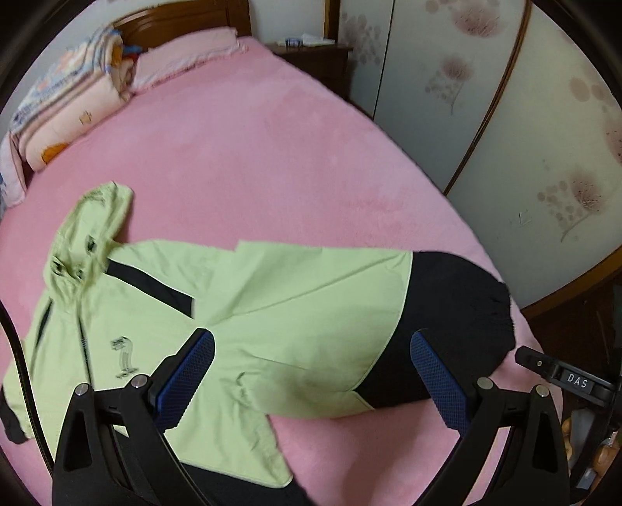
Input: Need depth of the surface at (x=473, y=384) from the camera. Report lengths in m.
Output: 0.062 meters
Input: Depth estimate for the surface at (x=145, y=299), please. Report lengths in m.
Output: 0.281 meters
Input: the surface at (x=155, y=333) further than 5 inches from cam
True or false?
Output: True
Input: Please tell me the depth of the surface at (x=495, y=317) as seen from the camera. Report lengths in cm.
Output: 26.0 centimeters
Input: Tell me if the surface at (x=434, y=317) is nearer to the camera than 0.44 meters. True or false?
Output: True
